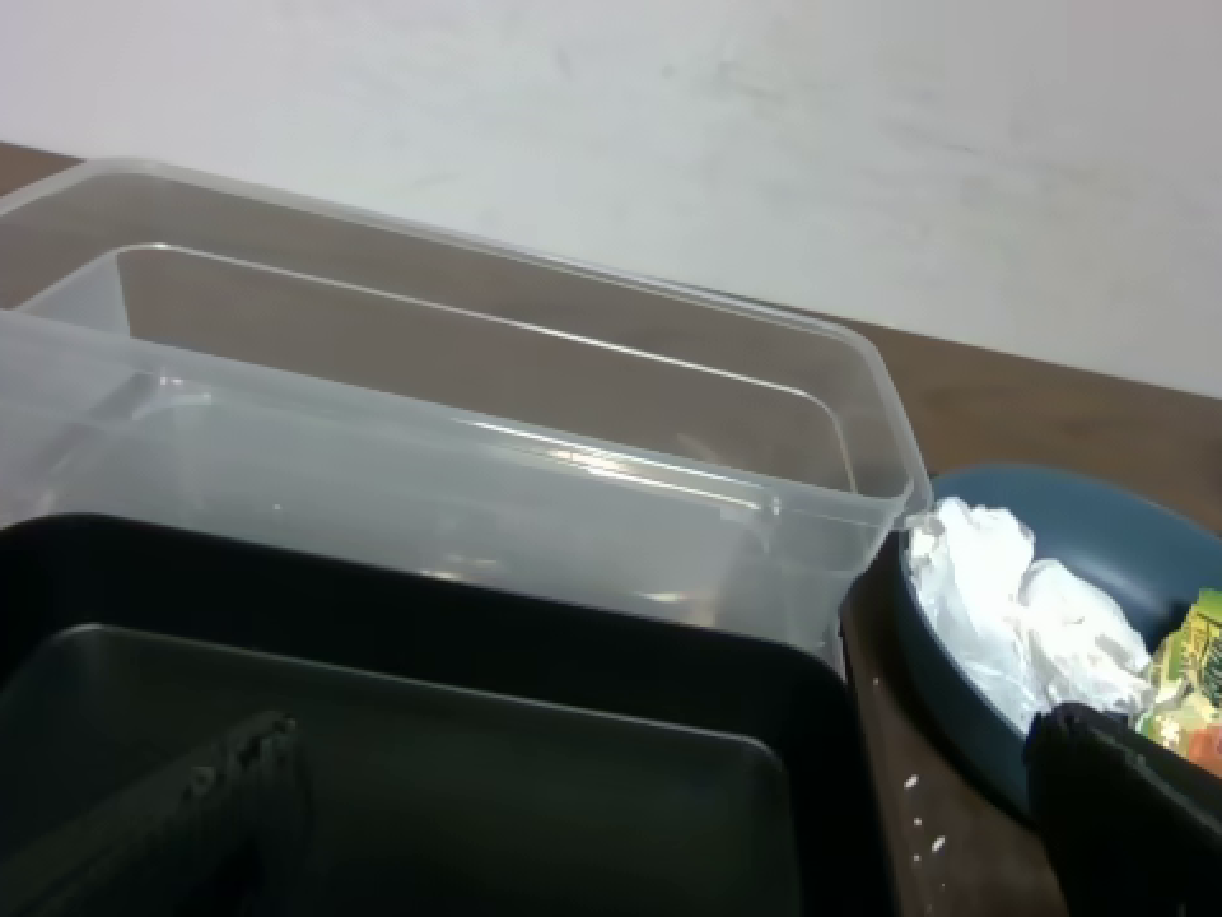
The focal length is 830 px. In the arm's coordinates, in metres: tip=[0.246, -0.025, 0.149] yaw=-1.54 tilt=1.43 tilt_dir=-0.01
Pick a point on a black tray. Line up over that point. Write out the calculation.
Black tray: pixel (584, 762)
Spot straight below the gripper: below the image
Offset right in the image ≈ 0.014 m
Offset up in the image ≈ 0.106 m
Image right, in the arm's axes = (cos(yaw), sin(yaw)) = (cos(-1.54), sin(-1.54)) = (0.031, -1.000)
Image up, in the arm's axes = (-sin(yaw), cos(yaw)) = (1.000, 0.031)
Move = offset right * image right + offset up * image up = 0.014 * (0.031, -1.000) + 0.106 * (1.000, 0.031) = (0.106, -0.011) m
Goal = tip + move = (0.246, -0.025) + (0.106, -0.011) = (0.352, -0.036) m
Length of the move = sqrt(0.106^2 + (-0.011)^2) = 0.107 m
Already lined up (within 0.02 m)? 0.107 >= 0.02, so no
